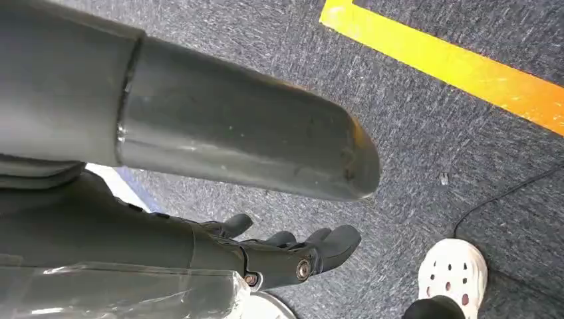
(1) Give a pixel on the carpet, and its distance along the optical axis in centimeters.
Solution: column 432, row 133, 55.8 centimeters
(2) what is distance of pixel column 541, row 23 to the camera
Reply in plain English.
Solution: The distance between the lens and pixel column 541, row 23 is 42.4 centimeters.
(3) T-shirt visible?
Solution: nope
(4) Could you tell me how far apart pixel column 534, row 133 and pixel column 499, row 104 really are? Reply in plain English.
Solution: The straight-line distance between pixel column 534, row 133 and pixel column 499, row 104 is 7.0 centimeters.
